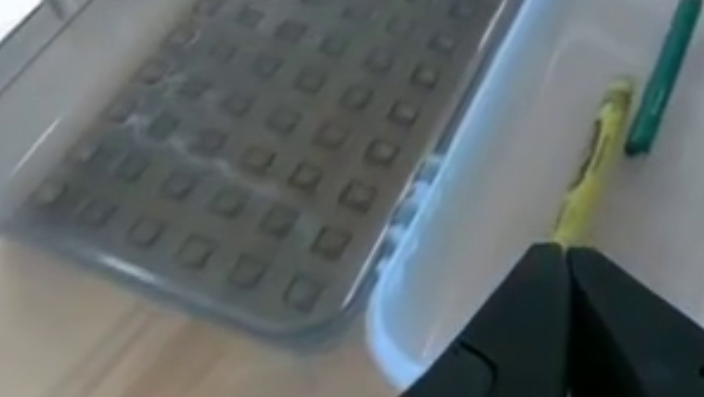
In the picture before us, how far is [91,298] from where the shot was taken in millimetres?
233

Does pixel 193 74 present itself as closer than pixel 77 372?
No

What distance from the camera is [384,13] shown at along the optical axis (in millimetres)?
275

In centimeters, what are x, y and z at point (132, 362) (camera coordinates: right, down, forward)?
(-5.6, 4.3, 22.1)

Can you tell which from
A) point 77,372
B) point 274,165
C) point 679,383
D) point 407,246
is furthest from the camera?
point 274,165

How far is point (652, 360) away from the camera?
6.8 centimetres

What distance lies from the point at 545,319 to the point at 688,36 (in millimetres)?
209

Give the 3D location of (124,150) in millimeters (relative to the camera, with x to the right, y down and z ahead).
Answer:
(-67, -15, 252)

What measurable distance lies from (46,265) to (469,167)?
0.405 feet

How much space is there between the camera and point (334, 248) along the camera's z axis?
226mm

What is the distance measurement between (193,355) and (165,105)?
0.276 feet

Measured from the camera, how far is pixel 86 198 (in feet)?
0.803

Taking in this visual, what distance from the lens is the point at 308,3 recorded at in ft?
0.918

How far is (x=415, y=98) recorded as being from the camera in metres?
0.252

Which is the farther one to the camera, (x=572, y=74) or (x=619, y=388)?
(x=572, y=74)

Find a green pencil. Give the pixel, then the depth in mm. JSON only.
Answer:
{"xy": [662, 72], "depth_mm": 242}

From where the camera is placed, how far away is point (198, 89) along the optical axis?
26.3 centimetres

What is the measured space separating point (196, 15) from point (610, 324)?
0.232 m
